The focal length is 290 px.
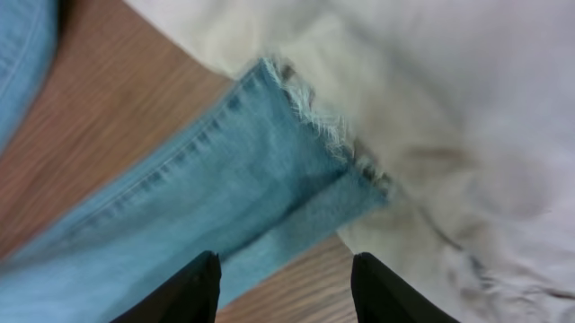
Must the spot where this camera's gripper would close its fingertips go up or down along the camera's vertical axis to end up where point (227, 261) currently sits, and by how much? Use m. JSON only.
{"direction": "down", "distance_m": 0.036}

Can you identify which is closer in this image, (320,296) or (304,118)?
(304,118)

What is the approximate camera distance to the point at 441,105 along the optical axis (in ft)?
0.445

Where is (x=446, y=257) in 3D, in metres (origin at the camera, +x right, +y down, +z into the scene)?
(0.088, 0.053, 0.157)

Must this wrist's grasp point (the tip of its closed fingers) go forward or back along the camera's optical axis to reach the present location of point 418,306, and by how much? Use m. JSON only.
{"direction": "back", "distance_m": 0.036}

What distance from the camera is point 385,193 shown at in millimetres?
154

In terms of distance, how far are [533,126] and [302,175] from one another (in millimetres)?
109

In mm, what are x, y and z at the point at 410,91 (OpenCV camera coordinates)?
(59, -33, 137)

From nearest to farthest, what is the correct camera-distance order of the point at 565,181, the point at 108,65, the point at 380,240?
the point at 565,181, the point at 380,240, the point at 108,65

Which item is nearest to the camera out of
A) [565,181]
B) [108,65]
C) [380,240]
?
[565,181]

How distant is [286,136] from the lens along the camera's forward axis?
17.0 centimetres

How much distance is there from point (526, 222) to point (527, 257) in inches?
0.81

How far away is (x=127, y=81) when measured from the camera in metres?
0.193

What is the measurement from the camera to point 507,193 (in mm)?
137

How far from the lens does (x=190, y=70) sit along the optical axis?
183mm

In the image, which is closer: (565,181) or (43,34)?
(565,181)

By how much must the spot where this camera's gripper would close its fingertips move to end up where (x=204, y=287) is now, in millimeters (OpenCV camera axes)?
(-22, 0, -16)

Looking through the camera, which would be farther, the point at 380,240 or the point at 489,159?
the point at 380,240

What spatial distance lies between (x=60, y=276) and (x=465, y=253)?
0.984 feet

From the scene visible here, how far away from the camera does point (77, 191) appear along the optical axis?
0.723 feet

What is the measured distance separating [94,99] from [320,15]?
16.4cm

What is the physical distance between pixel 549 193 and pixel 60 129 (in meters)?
0.298

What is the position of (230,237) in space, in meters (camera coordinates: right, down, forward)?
(-0.037, 0.053, 0.198)

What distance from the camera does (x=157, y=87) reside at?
0.190 m

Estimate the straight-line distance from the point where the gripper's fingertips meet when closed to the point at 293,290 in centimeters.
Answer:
11.9

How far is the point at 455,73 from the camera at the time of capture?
11.2cm

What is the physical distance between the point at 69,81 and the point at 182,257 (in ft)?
0.487
